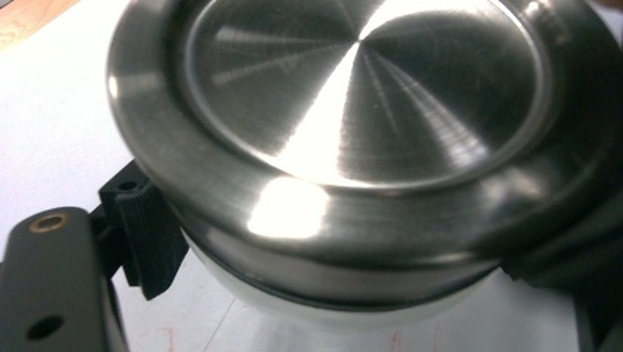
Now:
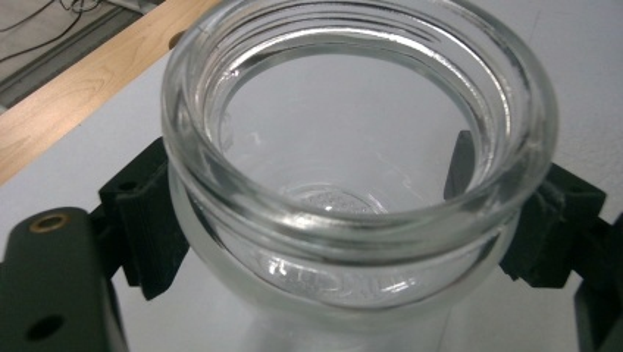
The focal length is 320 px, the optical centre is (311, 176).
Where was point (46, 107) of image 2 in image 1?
out of view
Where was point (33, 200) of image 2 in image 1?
out of view
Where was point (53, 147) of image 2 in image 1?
out of view
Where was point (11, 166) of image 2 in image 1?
out of view
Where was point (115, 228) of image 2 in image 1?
on the gripper
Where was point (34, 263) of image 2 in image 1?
on the gripper
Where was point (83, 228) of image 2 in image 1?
on the gripper
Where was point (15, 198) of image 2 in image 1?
out of view
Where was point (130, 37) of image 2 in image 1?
out of view
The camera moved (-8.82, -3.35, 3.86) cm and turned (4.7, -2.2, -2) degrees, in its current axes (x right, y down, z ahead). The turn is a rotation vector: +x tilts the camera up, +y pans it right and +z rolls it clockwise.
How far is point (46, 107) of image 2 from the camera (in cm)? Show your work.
Same point in image 1: out of view, so can't triangulate
Estimated depth ~ 28.8 cm
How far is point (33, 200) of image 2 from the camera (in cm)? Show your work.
Same point in image 1: out of view, so can't triangulate
Estimated depth ~ 21.7 cm
